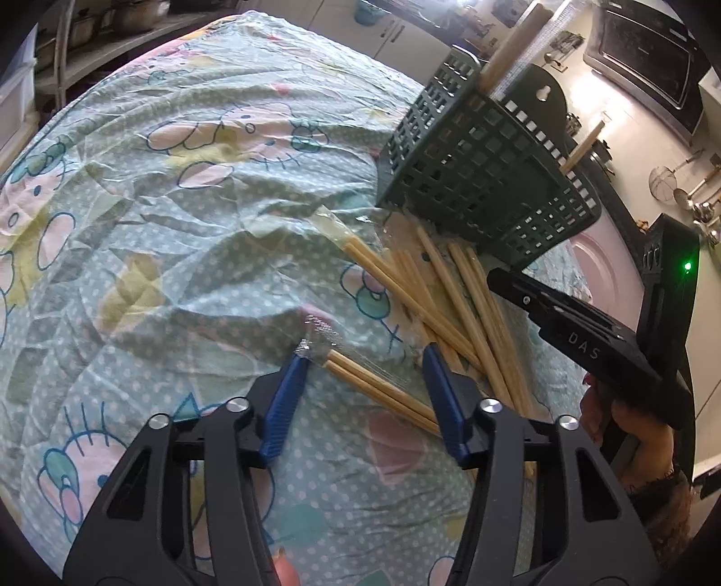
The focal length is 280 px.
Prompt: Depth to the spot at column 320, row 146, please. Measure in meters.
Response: 0.188 m

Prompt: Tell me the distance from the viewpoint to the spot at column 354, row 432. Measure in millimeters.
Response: 110 mm

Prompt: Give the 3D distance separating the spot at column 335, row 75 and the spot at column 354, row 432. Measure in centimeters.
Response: 37.1 cm

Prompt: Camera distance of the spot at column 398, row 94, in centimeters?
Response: 33.9 cm

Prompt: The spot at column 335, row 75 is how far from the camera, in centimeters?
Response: 27.6 cm

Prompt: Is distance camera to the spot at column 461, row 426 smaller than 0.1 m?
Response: Yes

